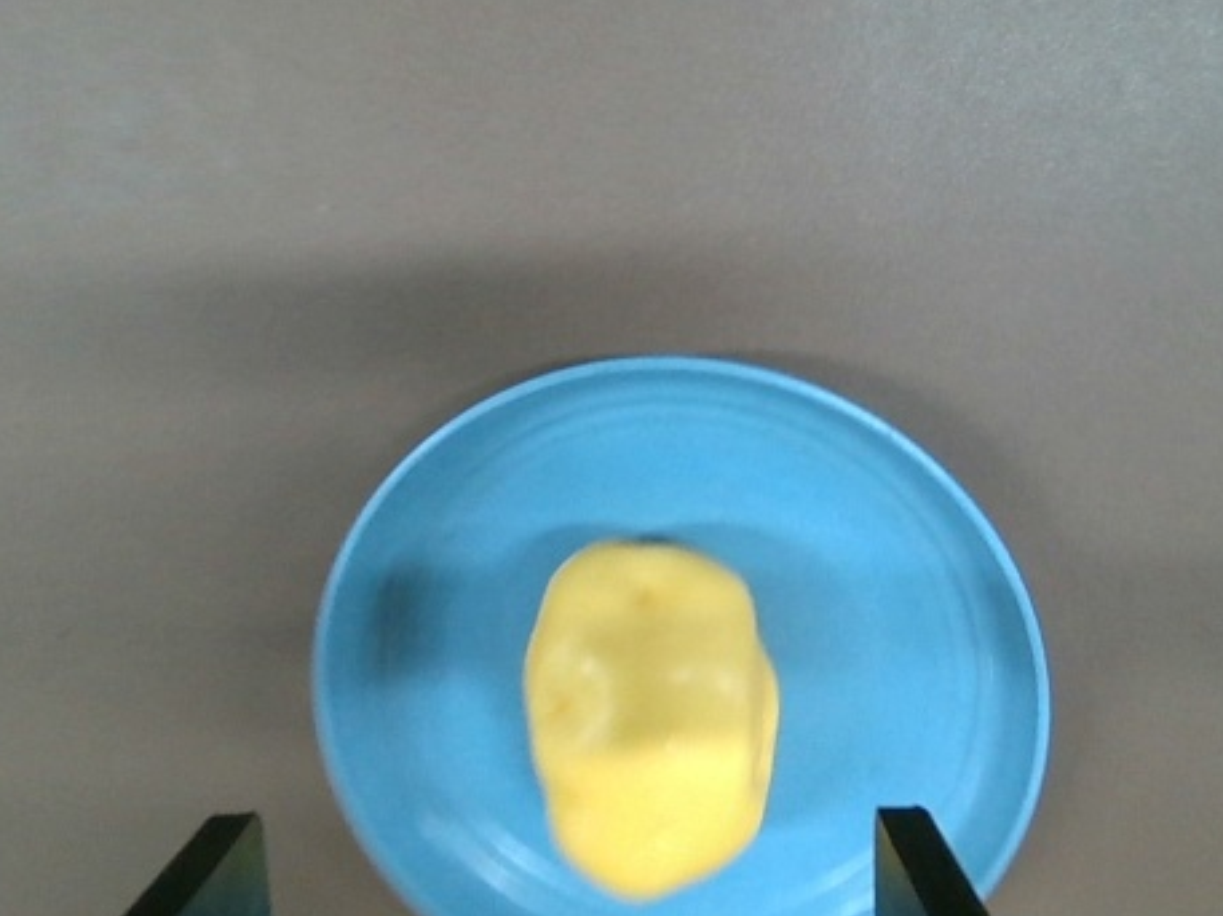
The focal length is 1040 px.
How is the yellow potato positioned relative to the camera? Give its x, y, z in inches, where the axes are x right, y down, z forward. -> 0.1, 2.3, 9.3
